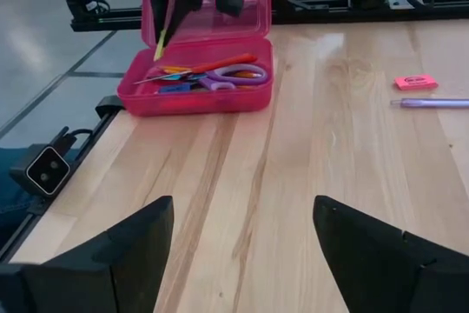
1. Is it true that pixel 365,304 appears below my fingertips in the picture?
yes
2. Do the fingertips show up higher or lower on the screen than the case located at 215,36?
lower
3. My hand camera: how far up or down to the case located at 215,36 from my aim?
82 mm up
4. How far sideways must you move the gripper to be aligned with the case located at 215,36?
11 mm to the left
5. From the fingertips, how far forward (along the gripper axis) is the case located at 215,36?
roughly 415 mm
